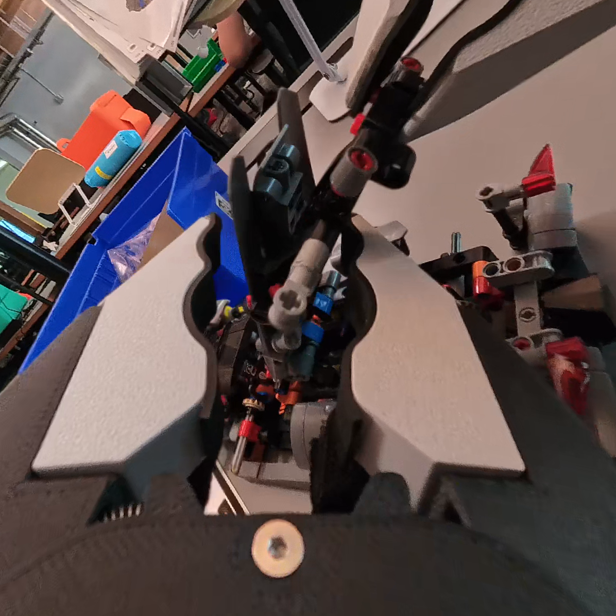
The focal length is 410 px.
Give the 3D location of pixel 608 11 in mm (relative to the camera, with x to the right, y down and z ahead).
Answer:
(57, -58, 77)

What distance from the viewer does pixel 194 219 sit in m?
0.332

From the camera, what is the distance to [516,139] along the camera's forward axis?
237 millimetres

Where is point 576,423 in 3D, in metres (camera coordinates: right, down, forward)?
(0.043, 0.018, 0.073)

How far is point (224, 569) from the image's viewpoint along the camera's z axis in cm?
5.1

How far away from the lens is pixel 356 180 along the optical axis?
9.0 cm

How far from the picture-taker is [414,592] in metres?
0.051

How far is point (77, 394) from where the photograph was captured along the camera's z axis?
72 mm

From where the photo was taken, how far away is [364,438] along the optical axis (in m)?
0.074

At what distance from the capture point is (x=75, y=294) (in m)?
0.469

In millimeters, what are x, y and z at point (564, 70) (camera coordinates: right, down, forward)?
(149, -142, 239)

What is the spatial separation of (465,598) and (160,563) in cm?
3.4

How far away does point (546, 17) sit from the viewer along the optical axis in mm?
79
